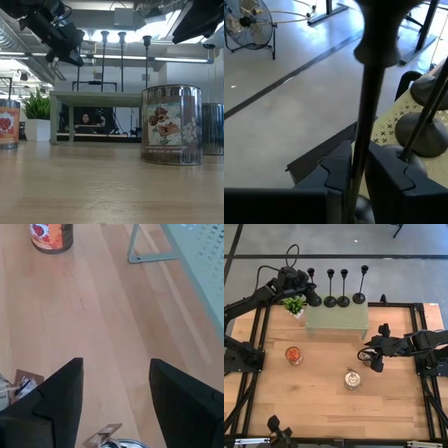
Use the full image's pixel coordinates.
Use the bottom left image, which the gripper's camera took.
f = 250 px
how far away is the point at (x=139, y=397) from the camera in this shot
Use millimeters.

328 millimeters

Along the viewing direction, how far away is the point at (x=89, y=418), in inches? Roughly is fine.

12 inches

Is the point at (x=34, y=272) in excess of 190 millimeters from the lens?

Yes

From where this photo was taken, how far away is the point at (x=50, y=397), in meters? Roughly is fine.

0.07 meters

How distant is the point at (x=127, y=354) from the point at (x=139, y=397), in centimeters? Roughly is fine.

6 centimeters

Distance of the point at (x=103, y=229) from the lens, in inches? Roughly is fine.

19 inches

